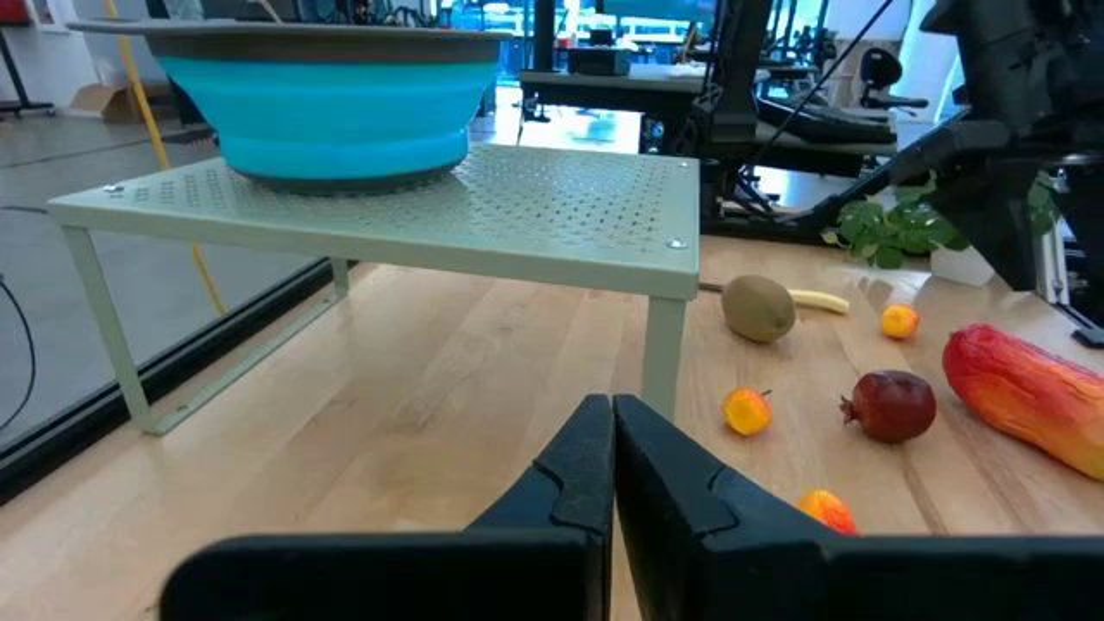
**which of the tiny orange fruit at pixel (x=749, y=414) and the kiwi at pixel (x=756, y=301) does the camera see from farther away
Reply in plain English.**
Depth comparison of the tiny orange fruit at pixel (x=749, y=414) and the kiwi at pixel (x=756, y=301): the farther is the kiwi.

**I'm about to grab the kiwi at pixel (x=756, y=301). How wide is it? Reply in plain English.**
The kiwi at pixel (x=756, y=301) is roughly 6.2 centimeters across.

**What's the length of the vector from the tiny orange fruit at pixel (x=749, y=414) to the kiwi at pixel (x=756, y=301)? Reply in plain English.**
The direct distance between the tiny orange fruit at pixel (x=749, y=414) and the kiwi at pixel (x=756, y=301) works out to 13.9 centimeters.

